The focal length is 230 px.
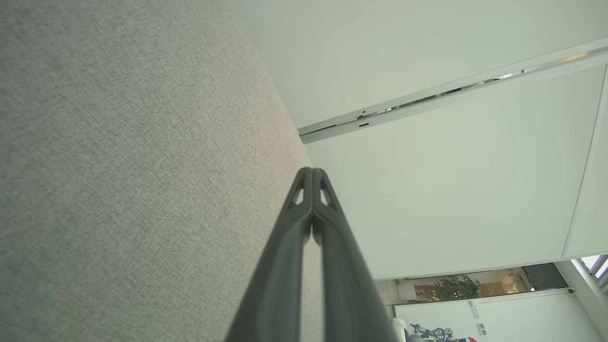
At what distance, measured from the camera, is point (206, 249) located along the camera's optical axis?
0.671ft

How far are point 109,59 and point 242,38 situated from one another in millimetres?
243

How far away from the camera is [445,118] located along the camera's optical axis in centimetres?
80.6

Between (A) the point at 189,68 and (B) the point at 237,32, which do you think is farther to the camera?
(B) the point at 237,32

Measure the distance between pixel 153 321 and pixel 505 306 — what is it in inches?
196.15

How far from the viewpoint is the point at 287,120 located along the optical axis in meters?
0.459

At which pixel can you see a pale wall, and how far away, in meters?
(427, 190), 0.989 meters

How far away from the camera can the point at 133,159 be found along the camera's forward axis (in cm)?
16.3

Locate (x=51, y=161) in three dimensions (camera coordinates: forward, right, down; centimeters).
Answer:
(12.3, -14.2, -0.2)

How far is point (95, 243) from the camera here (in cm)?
13.5

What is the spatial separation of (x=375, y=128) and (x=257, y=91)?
60.9cm

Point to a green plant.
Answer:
[451,287]

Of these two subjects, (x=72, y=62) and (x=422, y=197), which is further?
(x=422, y=197)

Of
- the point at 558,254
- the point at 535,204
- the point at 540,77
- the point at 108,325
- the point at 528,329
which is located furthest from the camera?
the point at 528,329

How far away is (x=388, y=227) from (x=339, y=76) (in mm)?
766

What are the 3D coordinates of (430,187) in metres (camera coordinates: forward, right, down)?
(0.976, 0.532, 0.099)

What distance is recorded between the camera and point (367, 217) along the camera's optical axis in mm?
1116

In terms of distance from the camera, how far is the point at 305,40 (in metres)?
0.708

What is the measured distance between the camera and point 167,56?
8.21 inches
